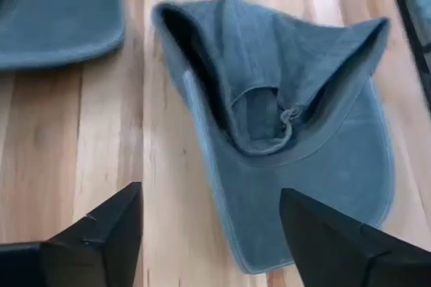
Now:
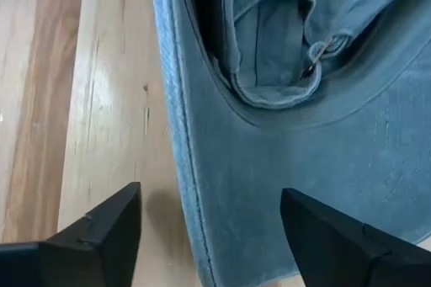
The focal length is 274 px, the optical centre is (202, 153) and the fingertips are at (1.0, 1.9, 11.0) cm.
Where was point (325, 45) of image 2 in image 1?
[290, 111]
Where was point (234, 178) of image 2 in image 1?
[243, 200]
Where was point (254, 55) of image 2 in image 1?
[247, 123]
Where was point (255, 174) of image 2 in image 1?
[257, 197]
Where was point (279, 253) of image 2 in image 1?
[282, 248]
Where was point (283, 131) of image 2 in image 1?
[272, 167]
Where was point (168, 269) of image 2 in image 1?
[210, 269]
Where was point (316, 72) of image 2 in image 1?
[288, 128]
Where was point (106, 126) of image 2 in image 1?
[164, 178]
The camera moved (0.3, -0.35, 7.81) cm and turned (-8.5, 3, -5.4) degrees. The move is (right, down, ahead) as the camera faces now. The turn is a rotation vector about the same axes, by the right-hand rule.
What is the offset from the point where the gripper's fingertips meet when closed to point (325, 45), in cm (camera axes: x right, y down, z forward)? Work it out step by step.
Match in image 1: (290, 111)
Lens distortion: small
With the camera's turn undone = (290, 111) rotated by (8.5, -3, 5.4) degrees = (282, 77)
Disparity in x = 282 - 325 = -43 px
Pixels from centre = 282 - 202 = 80 px
Depth = (focal length × move right - pixels from centre × move ahead) / disparity = (274 × 0.3 - 80 × 7.81) / (-43) = (82.2 - 624.8) / (-43) = -542.6 / (-43) = 12.6 cm
Right of the camera = (x - centre x) × depth / focal length = (325 - 202) × 12.6 / 274 = 5.7 cm
Down from the camera = (y - centre y) × depth / focal length = (45 - 153) × 12.6 / 274 = -5.0 cm
From the fingertips = (right, down, depth) - fingertips = (5.7, -5.0, 12.6) - (1.0, 1.9, 11.0) = (4.7, -6.9, 1.6) cm
Between the fingers? no
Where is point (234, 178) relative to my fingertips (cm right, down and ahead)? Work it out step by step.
Match in image 1: (243, 200)
Lens distortion: small, but there's too little parallax to triangulate reliably
Depth ≈ 10.7 cm
Right of the camera = (x - centre x) × depth / focal length = (234 - 202) × 10.7 / 274 = 1.2 cm
Down from the camera = (y - centre y) × depth / focal length = (178 - 153) × 10.7 / 274 = 1.0 cm
From the fingertips = (right, down, depth) - fingertips = (1.2, 1.0, 10.7) - (1.0, 1.9, 11.0) = (0.2, -0.9, -0.3) cm
Between the fingers? yes
